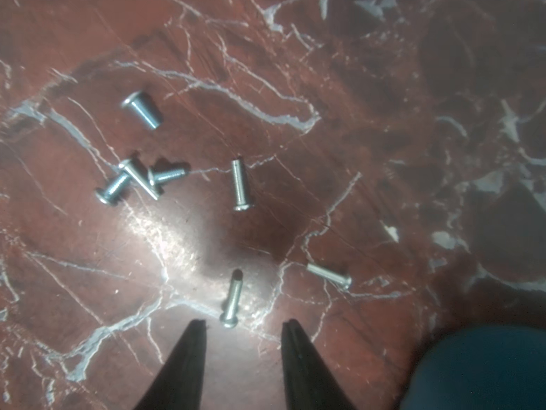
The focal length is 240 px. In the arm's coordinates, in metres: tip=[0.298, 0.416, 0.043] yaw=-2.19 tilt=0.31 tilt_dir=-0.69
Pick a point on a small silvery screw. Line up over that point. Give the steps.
Small silvery screw: at (342, 280)
Going straight down, the gripper lands at: (243, 291)
Offset right in the picture: about 0.049 m
Offset up in the picture: about 0.008 m
Picture right, in the arm's axes = (cos(yaw), sin(yaw)) = (cos(-2.19), sin(-2.19)) = (-0.580, -0.814)
Picture up, in the arm's axes = (-sin(yaw), cos(yaw)) = (0.814, -0.580)
Move = offset right * picture right + offset up * picture up = 0.049 * (-0.580, -0.814) + 0.008 * (0.814, -0.580) = (-0.022, -0.045) m
New position = tip + move = (0.298, 0.416) + (-0.022, -0.045) = (0.276, 0.371) m
Length of the move = sqrt((-0.022)^2 + (-0.045)^2) = 0.050 m
Already lined up (within 0.02 m)? 0.050 >= 0.02, so no
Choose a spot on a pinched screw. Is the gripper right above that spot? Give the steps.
Pinched screw: at (228, 318)
Going straight down, the gripper lands at: (243, 291)
Offset right in the picture: about -0.008 m
Offset up in the picture: about -0.015 m
Picture right, in the arm's axes = (cos(yaw), sin(yaw)) = (cos(-2.19), sin(-2.19)) = (-0.580, -0.814)
Picture up, in the arm's axes = (-sin(yaw), cos(yaw)) = (0.814, -0.580)
Move = offset right * picture right + offset up * picture up = -0.008 * (-0.580, -0.814) + (-0.015) * (0.814, -0.580) = (-0.008, 0.015) m
New position = tip + move = (0.298, 0.416) + (-0.008, 0.015) = (0.290, 0.431) m
Length of the move = sqrt((-0.008)^2 + 0.015^2) = 0.017 m
Lined up (within 0.02 m)? 0.017 < 0.02, so yes
